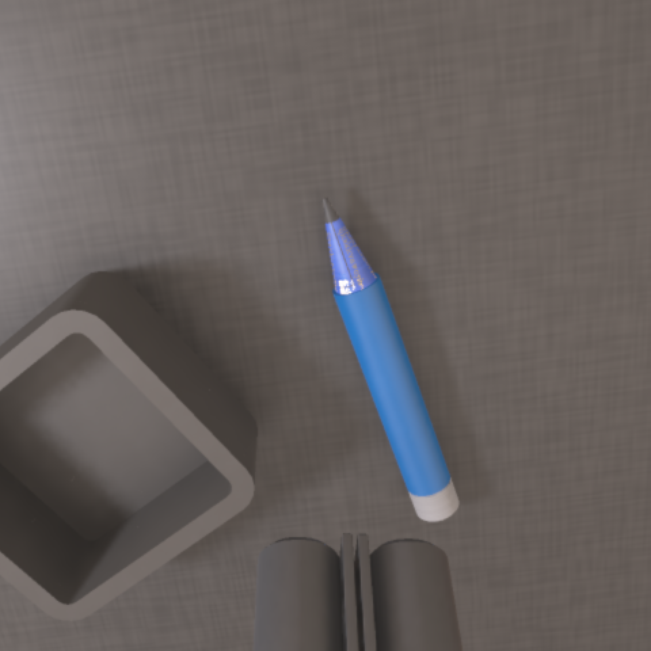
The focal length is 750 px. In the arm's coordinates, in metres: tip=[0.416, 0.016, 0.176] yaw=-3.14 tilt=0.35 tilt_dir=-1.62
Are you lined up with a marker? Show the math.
Marker: pixel (388, 375)
Going straight down, the gripper lands at: (310, 242)
Error right in the picture ≈ 0.030 m
Error up in the picture ≈ -0.045 m
Picture right, in the arm's axes = (cos(yaw), sin(yaw)) = (cos(-3.14), sin(-3.14)) = (-1.000, -0.002)
Picture up, in the arm's axes = (-sin(yaw), cos(yaw)) = (0.002, -1.000)
Move = error right × picture right + error up × picture up = 0.030 × (-1.000, -0.002) + (-0.045) × (0.002, -1.000) = (-0.030, 0.045) m
New position = tip + move = (0.416, 0.016) + (-0.030, 0.045) = (0.386, 0.061) m
Length of the move = √((-0.030)² + 0.045²) = 0.054 m
Lined up (within 0.02 m)? 0.054 ≥ 0.02, so no
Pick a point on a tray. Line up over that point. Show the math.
Tray: pixel (82, 450)
Going straight down, the gripper lands at: (310, 242)
Error right in the picture ≈ -0.091 m
Error up in the picture ≈ -0.089 m
Picture right, in the arm's axes = (cos(yaw), sin(yaw)) = (cos(-3.14), sin(-3.14)) = (-1.000, -0.002)
Picture up, in the arm's axes = (-sin(yaw), cos(yaw)) = (0.002, -1.000)
Move = error right × picture right + error up × picture up = -0.091 × (-1.000, -0.002) + (-0.089) × (0.002, -1.000) = (0.091, 0.089) m
New position = tip + move = (0.416, 0.016) + (0.091, 0.089) = (0.507, 0.105) m
Length of the move = √(0.091² + 0.089²) = 0.127 m
Lined up before the move (within 0.02 m)? 0.127 ≥ 0.02, so no
